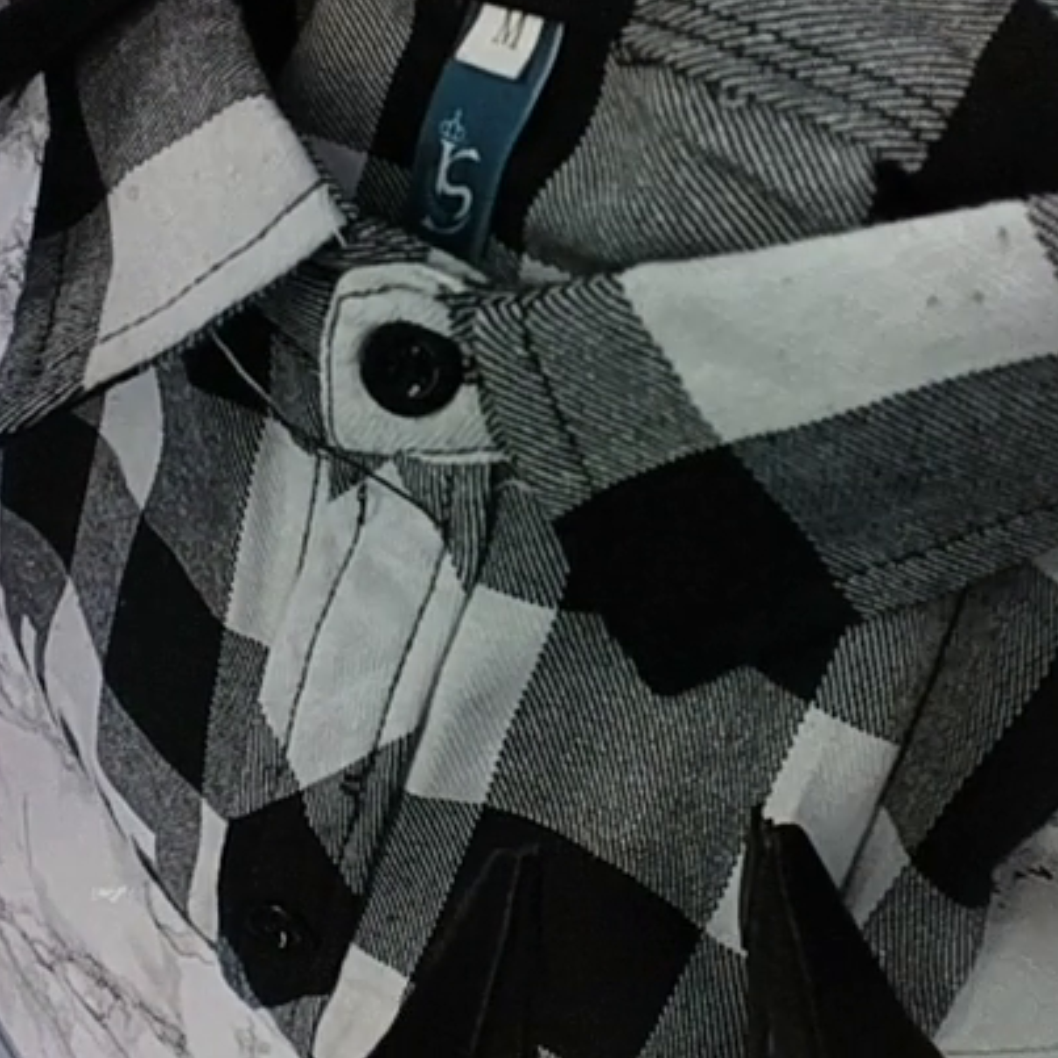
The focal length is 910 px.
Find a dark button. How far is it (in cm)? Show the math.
Pixel: (413, 368)
Edge pixels: (412, 324), (412, 416)
Size in pixels = 416 - 324 = 92 px
True size ≈ 1.1 cm
Depth = focal length · true size / size in pixels = 910 · 1.1 / 92 = 10.9 cm
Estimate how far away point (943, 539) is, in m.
0.10
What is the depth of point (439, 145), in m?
0.11
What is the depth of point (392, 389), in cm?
10.7
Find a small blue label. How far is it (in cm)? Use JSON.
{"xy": [484, 108], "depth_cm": 10.8}
